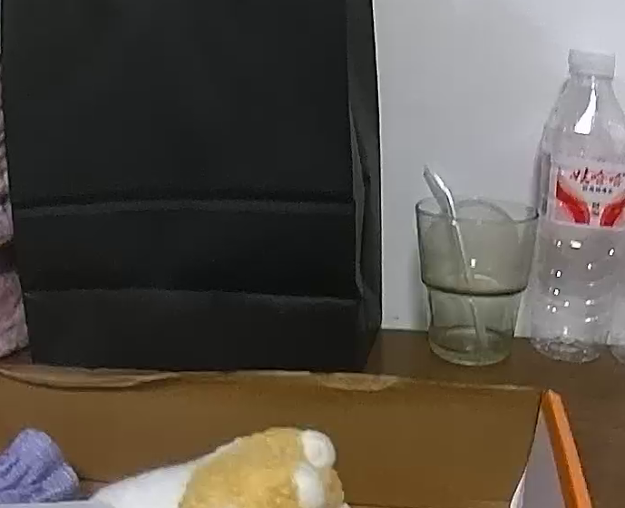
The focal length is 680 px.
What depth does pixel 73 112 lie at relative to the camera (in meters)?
0.441

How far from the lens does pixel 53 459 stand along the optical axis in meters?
0.298

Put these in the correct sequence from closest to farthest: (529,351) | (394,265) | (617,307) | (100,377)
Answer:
(100,377), (617,307), (529,351), (394,265)

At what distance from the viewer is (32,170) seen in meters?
0.457

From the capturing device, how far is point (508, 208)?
0.505 m

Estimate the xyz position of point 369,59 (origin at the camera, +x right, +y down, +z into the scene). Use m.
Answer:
(0.037, -0.134, 0.445)

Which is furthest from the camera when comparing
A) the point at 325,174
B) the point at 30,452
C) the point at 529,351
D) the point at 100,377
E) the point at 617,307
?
the point at 529,351

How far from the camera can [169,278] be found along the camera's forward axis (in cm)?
45.5

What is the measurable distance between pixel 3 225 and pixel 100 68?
15.7cm

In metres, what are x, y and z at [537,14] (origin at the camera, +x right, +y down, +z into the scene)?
(0.159, -0.186, 0.461)

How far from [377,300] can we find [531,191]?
5.77 inches

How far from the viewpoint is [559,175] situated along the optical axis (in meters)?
0.440

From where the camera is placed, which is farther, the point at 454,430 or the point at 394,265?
the point at 394,265

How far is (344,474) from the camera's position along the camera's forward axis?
316mm

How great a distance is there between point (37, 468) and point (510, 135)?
1.290 feet

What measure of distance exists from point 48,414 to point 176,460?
0.255 feet

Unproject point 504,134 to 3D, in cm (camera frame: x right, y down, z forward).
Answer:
(14.2, -9.6, 49.4)

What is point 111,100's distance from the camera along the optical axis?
43.3cm

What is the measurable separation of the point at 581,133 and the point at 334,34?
18.0 centimetres

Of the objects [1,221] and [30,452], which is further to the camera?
[1,221]

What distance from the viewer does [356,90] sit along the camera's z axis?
399 millimetres

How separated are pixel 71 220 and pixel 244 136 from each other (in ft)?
0.466

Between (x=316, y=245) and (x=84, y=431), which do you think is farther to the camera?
(x=316, y=245)
